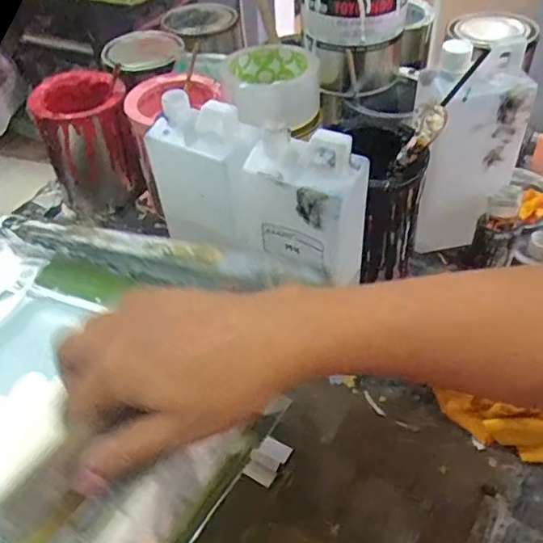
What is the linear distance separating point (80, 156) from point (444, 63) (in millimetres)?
417

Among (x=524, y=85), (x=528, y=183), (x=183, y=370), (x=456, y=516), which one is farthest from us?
(x=528, y=183)

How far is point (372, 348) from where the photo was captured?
0.961ft

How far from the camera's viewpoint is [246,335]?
287mm

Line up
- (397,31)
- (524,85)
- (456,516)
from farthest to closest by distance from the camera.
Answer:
(397,31)
(524,85)
(456,516)

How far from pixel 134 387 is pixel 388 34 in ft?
1.463

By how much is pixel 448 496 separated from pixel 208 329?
29.0 cm

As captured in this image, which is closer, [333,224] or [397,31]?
[333,224]

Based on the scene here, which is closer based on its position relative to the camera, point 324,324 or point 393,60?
point 324,324

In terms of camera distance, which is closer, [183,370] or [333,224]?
[183,370]

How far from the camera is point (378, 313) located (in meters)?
0.298

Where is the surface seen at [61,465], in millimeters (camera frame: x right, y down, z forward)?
(-108, 100, 297)

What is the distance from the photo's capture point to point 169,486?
326 mm

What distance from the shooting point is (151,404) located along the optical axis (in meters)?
0.288

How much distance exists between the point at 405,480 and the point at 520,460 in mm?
102

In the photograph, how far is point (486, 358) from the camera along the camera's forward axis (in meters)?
0.310

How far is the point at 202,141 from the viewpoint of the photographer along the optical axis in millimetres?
495

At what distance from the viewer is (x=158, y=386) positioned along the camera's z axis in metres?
0.284

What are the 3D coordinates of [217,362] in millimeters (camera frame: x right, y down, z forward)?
(-27, 45, 286)

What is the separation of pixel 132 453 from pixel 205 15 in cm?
68.0

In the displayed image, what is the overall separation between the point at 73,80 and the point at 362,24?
0.360 metres

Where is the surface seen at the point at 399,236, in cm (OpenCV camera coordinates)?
(12.4, -3.4, 55.5)

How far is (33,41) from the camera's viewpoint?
1.761 meters
